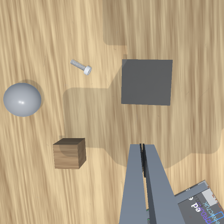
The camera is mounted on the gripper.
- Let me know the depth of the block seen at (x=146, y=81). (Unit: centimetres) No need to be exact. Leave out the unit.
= 20
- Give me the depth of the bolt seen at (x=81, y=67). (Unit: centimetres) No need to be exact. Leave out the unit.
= 26
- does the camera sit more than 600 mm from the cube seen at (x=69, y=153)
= No.
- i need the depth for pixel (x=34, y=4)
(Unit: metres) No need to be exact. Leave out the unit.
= 0.27
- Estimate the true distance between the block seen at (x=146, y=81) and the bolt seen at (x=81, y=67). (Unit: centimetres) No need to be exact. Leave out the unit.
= 10
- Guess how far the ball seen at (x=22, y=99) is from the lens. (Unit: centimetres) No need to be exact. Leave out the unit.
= 24
